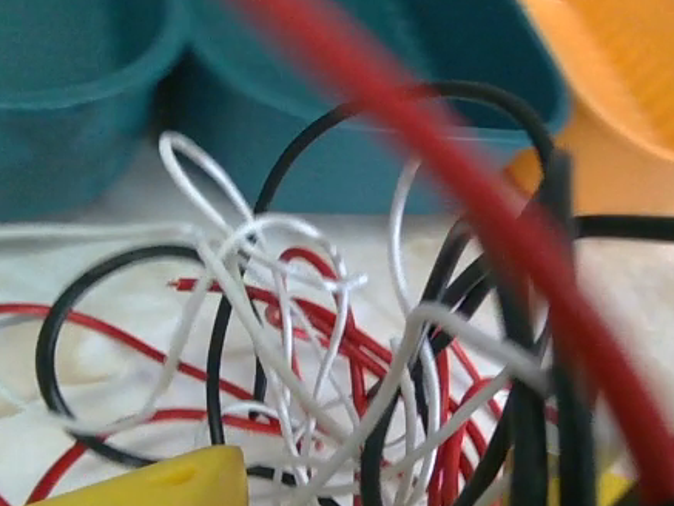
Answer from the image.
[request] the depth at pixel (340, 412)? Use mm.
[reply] 201 mm.
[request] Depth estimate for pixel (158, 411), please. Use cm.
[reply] 18.2 cm.
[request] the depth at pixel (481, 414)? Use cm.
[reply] 22.2 cm.
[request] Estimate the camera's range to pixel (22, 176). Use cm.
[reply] 17.0 cm.
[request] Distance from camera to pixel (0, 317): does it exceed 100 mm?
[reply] Yes.
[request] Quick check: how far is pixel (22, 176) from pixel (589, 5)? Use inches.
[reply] 15.8 in.
